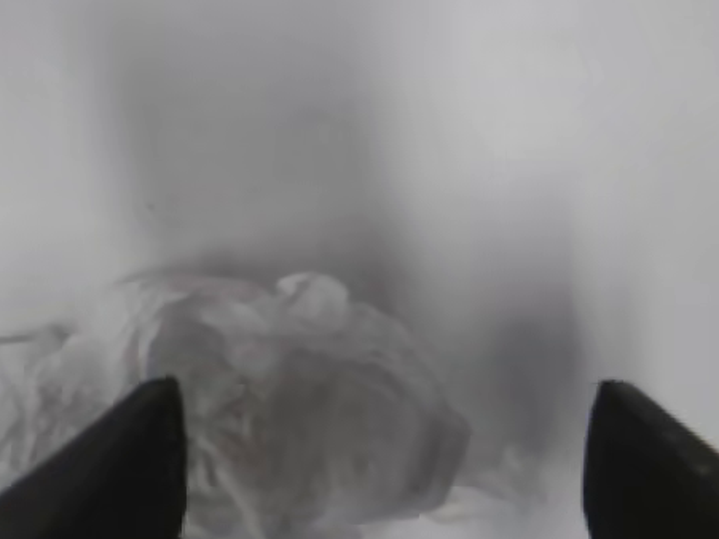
I need to know which is nearer the camera, the wad at (x=290, y=418) or the spot at (x=113, y=480).
1) the wad at (x=290, y=418)
2) the spot at (x=113, y=480)
2) the spot at (x=113, y=480)
Need depth of the spot at (x=676, y=69) from the camera.
1) 10 cm
2) 15 cm
2) 15 cm
From the camera, how far is the spot at (x=160, y=303)?
1) 5 cm
2) 7 cm
3) 14 cm
4) 10 cm
3) 14 cm
The spot at (x=354, y=15) or the spot at (x=479, y=316), farther from camera?
1) the spot at (x=479, y=316)
2) the spot at (x=354, y=15)
1) the spot at (x=479, y=316)
What's the camera depth reading for the spot at (x=279, y=321)?
1) 7 cm
2) 14 cm
3) 5 cm
4) 10 cm
2) 14 cm
For this image, determine the depth of the spot at (x=326, y=184).
1) 55 cm
2) 14 cm
3) 7 cm
4) 28 cm
2) 14 cm
Between the spot at (x=113, y=480) and the spot at (x=676, y=69), how far is it?
1) 13 cm
2) 7 cm
1) 13 cm
